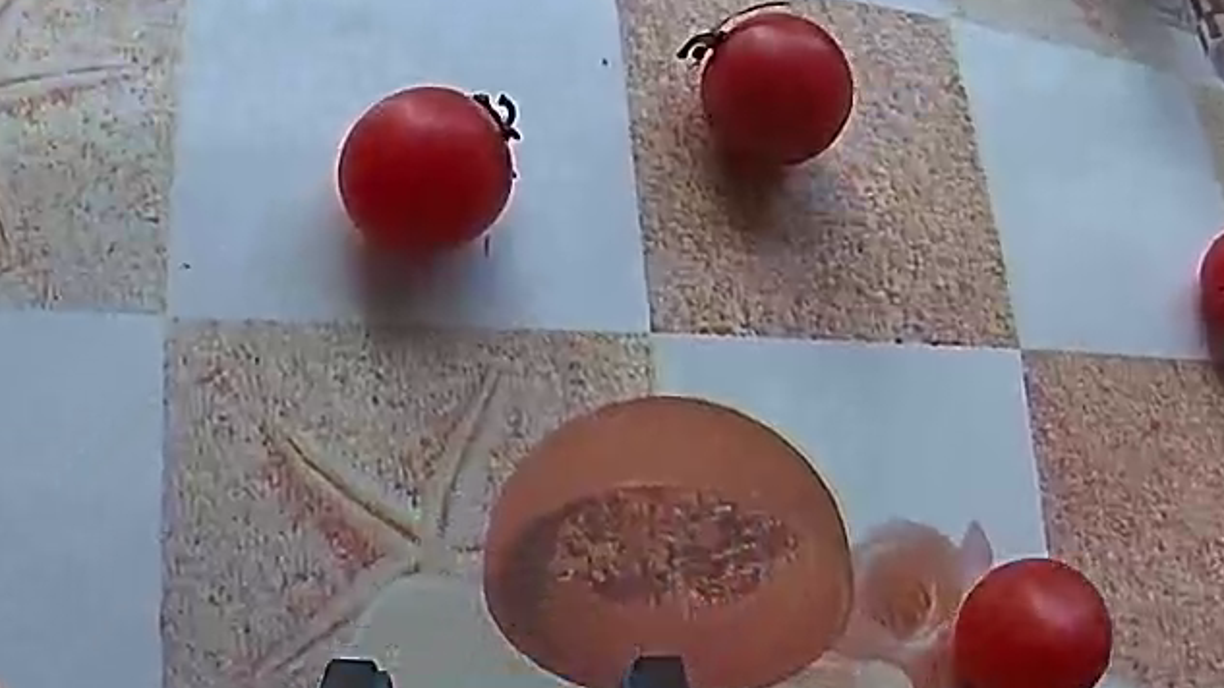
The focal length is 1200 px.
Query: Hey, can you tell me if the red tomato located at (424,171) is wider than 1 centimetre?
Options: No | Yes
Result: Yes
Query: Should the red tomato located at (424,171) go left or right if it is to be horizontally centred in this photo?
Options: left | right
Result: right
